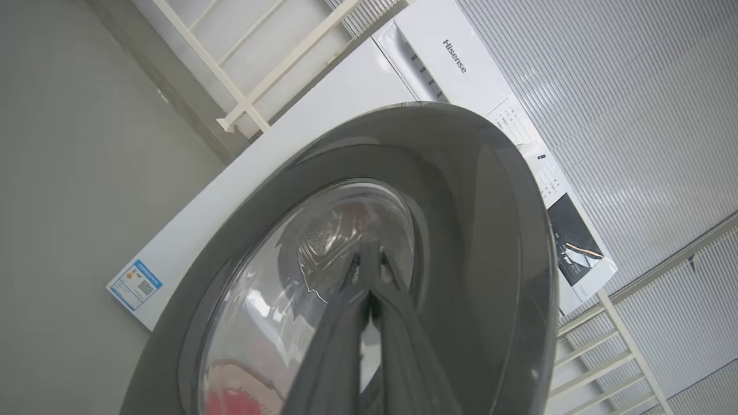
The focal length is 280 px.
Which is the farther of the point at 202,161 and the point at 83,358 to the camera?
the point at 202,161

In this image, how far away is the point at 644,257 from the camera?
1.479 metres

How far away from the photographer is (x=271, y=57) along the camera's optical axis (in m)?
1.382

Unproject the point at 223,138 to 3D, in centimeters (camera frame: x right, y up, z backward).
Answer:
(-73.9, 42.9, -138.1)

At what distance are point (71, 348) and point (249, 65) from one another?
138.7 centimetres

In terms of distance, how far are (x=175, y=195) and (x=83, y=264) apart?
0.433 meters

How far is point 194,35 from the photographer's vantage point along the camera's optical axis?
1.362 meters

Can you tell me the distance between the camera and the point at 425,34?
0.448 m

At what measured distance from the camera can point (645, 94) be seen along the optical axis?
1286mm

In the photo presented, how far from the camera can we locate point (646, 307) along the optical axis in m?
1.543

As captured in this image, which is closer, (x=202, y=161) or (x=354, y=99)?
(x=354, y=99)

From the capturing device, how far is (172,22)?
1.314 metres

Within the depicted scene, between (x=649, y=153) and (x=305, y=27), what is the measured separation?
181.4 centimetres

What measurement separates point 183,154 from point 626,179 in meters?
2.101

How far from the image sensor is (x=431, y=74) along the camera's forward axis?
455mm

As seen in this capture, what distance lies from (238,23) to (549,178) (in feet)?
5.201

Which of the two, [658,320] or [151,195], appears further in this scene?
[658,320]

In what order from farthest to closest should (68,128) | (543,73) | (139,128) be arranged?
(543,73)
(139,128)
(68,128)

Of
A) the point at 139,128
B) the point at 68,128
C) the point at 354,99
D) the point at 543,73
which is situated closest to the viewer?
the point at 354,99

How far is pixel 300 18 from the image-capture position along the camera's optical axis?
1.328m

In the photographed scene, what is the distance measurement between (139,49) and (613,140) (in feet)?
7.620

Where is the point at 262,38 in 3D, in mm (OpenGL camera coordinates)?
(-547, 922, -1360)

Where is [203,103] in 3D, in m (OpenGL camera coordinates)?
(-0.870, 0.624, -1.418)
